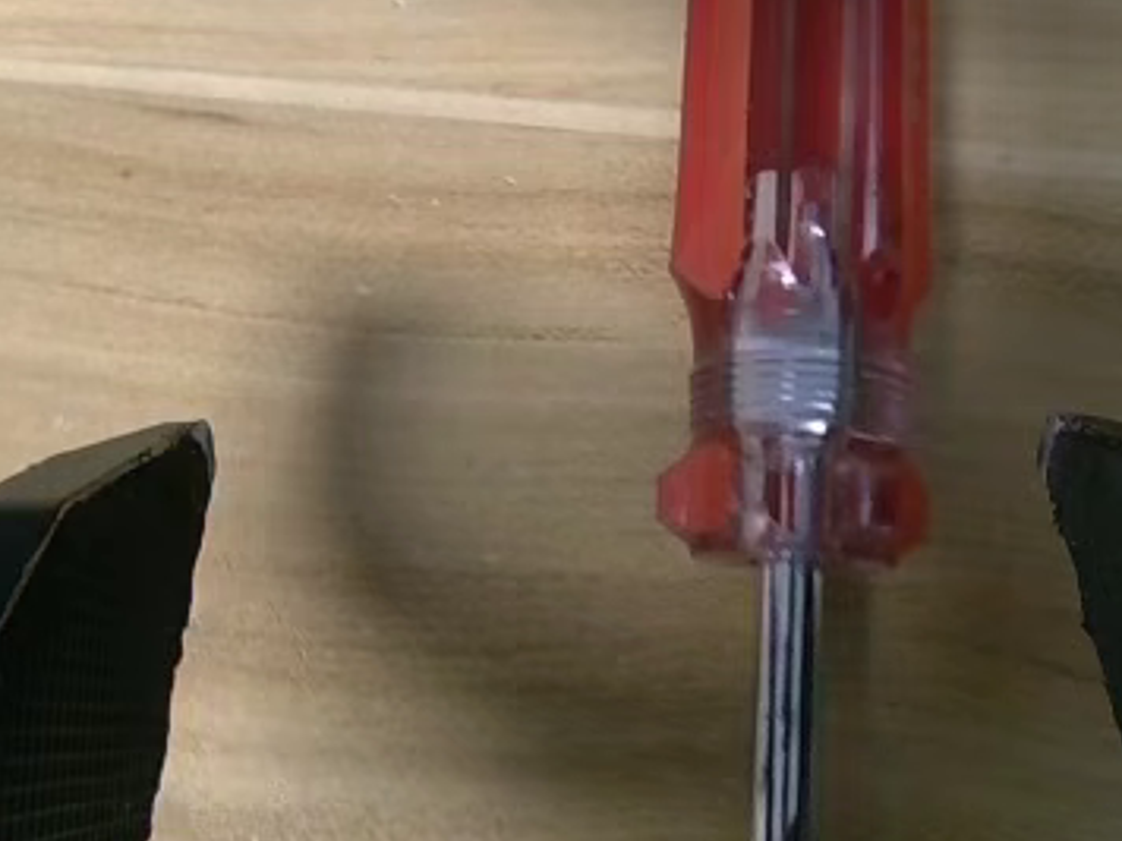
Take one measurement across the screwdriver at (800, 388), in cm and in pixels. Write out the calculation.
Actual size: about 2.0 cm
Endpoints: (693, 387), (910, 390)
Size in the image = sqrt((910 - 693)^2 + (390 - 387)^2) = 217 px
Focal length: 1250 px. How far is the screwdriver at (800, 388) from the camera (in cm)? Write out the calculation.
Distance from the camera = focal length * actual size / size in the image = 1250 * 2.0 / 217 = 11.5 cm
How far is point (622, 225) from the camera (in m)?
0.132
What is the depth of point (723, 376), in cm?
11.0
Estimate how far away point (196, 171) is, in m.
0.139
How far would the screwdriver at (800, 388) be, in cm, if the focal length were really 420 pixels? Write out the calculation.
Distance from the camera = focal length * actual size / size in the image = 420 * 2.0 / 217 = 3.9 cm
